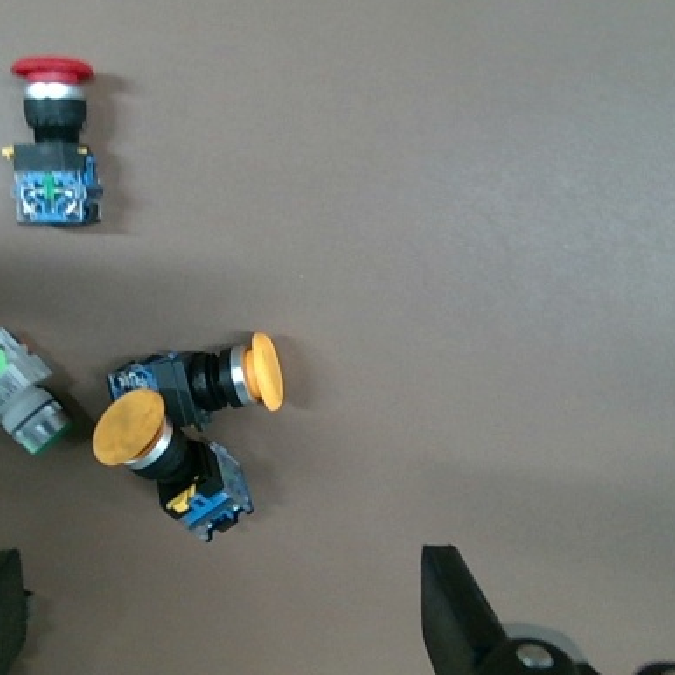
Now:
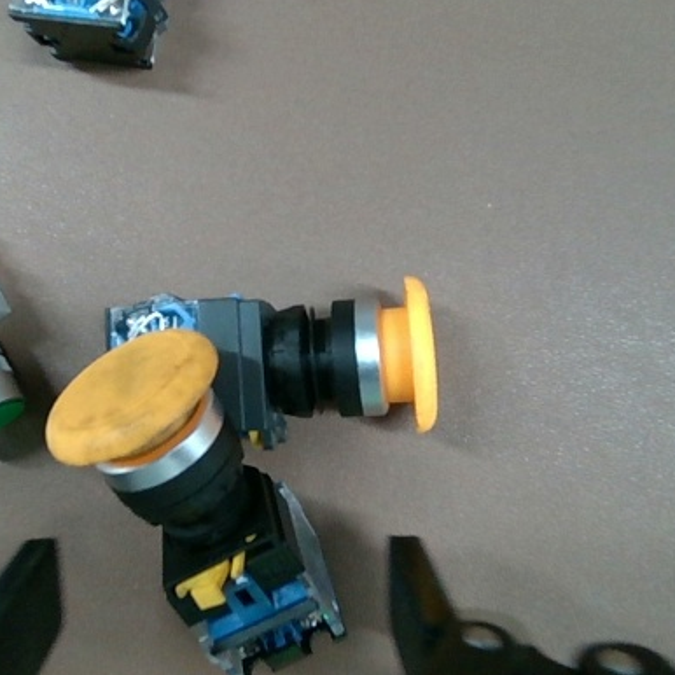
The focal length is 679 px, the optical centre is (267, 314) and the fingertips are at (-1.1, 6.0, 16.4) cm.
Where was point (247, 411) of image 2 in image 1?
[186, 414]
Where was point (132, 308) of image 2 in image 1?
[119, 373]
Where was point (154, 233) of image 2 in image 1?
[121, 316]
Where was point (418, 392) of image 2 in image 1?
[263, 396]
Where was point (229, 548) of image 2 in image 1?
[188, 483]
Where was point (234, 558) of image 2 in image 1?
[191, 487]
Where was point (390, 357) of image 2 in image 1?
[249, 378]
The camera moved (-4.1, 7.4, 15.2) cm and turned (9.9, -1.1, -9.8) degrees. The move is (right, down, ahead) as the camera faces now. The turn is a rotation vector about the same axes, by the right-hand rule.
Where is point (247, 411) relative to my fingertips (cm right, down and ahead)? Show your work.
Match in image 1: (186, 414)
Lens distortion: small
Corrected for the turn = (186, 414) rotated by (-9.9, 1.1, 9.8) degrees = (170, 522)
Parallax in y = 522 - 411 = 111 px
Pixels from centre = 522 - 314 = 208 px
Depth = (focal length * move down - pixels from centre * move ahead) / parallax = (679 * 7.4 - 208 * 15.2) / 111 = (5024.6 - 3161.6) / 111 = 1863 / 111 = 16.8 cm
Right of the camera = (x - centre x) * depth / focal length = (247 - 267) * 16.8 / 679 = -0.5 cm
Down from the camera = (y - centre y) * depth / focal length = (411 - 314) * 16.8 / 679 = 2.4 cm
Offset = (right, down, depth) - fingertips = (-0.5, 2.4, 16.8) - (-1.1, 6.0, 16.4) = (0.6, -3.6, 0.4) cm
If I closed now, would that point be between the fingertips? no
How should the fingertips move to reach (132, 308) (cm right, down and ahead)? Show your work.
Match in image 1: (119, 373)
Lens distortion: small
Corrected for the turn = (119, 373) rotated by (-9.9, 1.1, 9.8) degrees = (111, 467)
Parallax in y = 467 - 308 = 159 px
Pixels from centre = 467 - 314 = 153 px
Depth = (focal length * move down - pixels from centre * move ahead) / parallax = (679 * 7.4 - 153 * 15.2) / 159 = (5024.6 - 2325.6) / 159 = 2699 / 159 = 17.0 cm
Right of the camera = (x - centre x) * depth / focal length = (132 - 267) * 17.0 / 679 = -3.4 cm
Down from the camera = (y - centre y) * depth / focal length = (308 - 314) * 17.0 / 679 = -0.2 cm
Offset = (right, down, depth) - fingertips = (-3.4, -0.2, 17.0) - (-1.1, 6.0, 16.4) = (-2.3, -6.2, 0.6) cm
If I closed now, would that point be between the fingertips? no
